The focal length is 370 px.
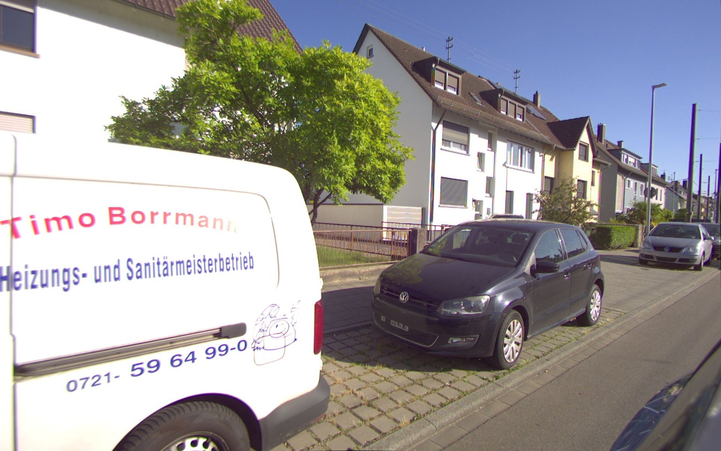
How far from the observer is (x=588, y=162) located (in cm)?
2792

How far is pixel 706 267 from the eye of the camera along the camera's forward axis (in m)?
11.6

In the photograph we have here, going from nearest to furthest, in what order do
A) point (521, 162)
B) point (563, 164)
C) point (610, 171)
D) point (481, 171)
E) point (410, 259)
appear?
point (410, 259) → point (481, 171) → point (521, 162) → point (563, 164) → point (610, 171)

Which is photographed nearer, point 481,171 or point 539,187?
point 481,171

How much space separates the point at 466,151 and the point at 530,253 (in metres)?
16.2

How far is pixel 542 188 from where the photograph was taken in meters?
25.3

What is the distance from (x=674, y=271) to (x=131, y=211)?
1346 cm

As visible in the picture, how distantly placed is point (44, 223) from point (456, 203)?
62.7 ft

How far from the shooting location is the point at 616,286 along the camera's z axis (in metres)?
7.94

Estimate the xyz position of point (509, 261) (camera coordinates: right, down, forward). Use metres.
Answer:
(1.70, 0.42, 4.14)

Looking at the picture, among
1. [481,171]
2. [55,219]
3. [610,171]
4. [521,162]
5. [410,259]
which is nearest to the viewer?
[55,219]

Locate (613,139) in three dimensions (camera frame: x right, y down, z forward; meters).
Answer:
(32.89, -9.94, 47.48)

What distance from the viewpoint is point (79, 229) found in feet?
4.85

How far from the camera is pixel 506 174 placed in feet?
72.9

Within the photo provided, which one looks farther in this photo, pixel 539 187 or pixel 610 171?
pixel 610 171

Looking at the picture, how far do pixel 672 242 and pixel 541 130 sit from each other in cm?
1494

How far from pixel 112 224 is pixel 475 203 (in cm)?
2014

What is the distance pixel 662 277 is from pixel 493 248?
24.5 ft

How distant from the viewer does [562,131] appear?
91.1 feet

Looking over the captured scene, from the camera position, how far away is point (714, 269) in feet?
37.6

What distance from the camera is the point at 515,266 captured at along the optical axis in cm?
400

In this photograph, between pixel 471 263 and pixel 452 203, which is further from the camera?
pixel 452 203

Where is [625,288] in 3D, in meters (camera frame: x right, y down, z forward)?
(5.62, 1.35, 7.75)
